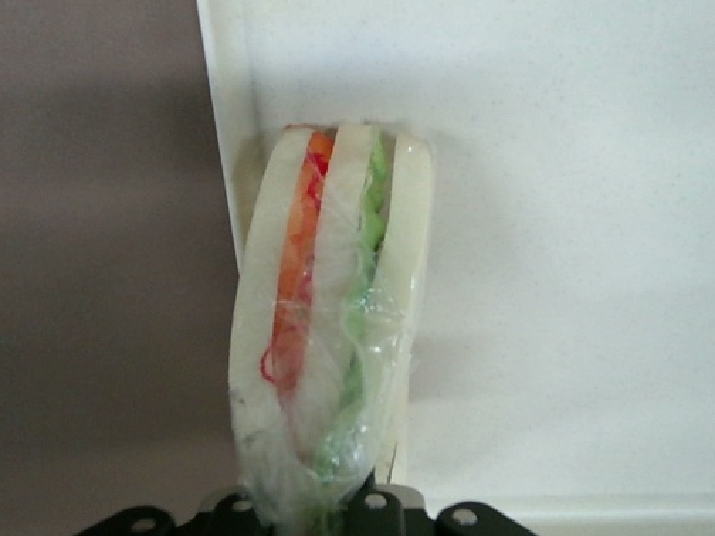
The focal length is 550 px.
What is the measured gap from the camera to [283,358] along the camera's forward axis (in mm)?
129

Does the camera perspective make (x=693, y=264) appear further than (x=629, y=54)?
Yes

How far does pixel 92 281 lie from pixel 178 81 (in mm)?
86

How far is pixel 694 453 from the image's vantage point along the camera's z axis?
23.1 centimetres

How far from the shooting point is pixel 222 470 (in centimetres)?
25.2

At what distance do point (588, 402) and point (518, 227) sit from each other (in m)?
0.085

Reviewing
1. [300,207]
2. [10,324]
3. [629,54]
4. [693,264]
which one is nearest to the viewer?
[300,207]

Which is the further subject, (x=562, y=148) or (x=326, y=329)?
(x=562, y=148)

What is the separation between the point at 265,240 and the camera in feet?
0.481

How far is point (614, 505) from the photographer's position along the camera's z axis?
24.7 cm

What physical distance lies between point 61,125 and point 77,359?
0.313 feet

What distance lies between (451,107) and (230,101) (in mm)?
73

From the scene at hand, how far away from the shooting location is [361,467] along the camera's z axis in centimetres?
12.1

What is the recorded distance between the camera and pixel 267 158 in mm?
193

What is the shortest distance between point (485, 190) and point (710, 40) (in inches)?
3.35

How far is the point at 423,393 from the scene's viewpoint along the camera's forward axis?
8.97 inches

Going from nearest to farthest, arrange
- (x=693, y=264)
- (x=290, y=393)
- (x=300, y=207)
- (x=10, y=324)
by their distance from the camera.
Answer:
(x=290, y=393)
(x=300, y=207)
(x=693, y=264)
(x=10, y=324)

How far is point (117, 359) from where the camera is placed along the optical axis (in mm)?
232

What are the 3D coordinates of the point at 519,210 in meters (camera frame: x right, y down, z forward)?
(0.059, -0.021, 0.196)

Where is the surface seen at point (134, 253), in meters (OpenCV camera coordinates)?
(-0.084, -0.006, 0.213)

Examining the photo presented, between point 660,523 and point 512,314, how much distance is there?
0.451 feet

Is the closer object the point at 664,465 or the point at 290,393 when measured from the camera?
the point at 290,393

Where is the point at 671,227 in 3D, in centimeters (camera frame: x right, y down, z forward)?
(11.5, -1.5, 19.4)
